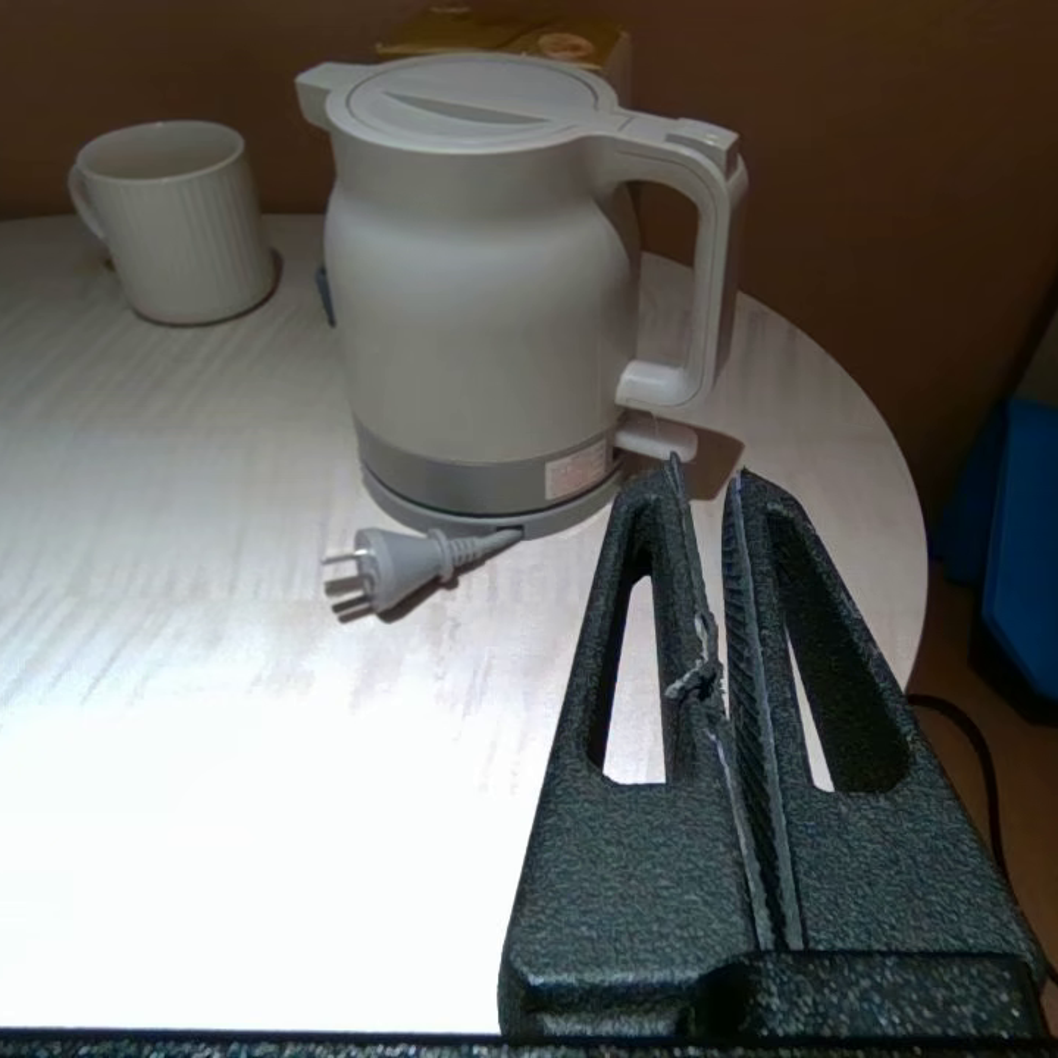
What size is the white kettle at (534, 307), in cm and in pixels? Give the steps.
Physical size ≈ 20.3 cm
Edge pixels: (516, 57), (550, 528)
Size in pixels = √((550 − 516)² + (528 − 57)²) = 472 px
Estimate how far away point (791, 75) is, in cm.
64.9
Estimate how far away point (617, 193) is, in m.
0.380
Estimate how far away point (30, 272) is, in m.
0.633
